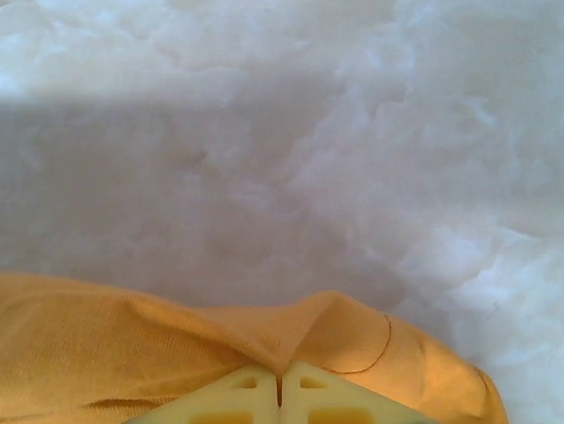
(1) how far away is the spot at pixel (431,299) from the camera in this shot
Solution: Looking through the camera, the spot at pixel (431,299) is about 20.0 cm away.
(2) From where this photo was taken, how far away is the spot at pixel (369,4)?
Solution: The camera sees the spot at pixel (369,4) at a depth of 21.7 cm.
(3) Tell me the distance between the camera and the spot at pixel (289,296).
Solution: The depth of the spot at pixel (289,296) is 20.2 cm.
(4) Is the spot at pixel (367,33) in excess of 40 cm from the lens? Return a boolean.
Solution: false
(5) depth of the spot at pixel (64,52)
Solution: The spot at pixel (64,52) sits 21.8 cm from the camera.
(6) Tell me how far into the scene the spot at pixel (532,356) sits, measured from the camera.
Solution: Measured from the camera, the spot at pixel (532,356) is 19.6 cm away.
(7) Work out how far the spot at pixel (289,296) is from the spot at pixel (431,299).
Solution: Taking depth into account, the spot at pixel (289,296) and the spot at pixel (431,299) are 6.8 cm apart.
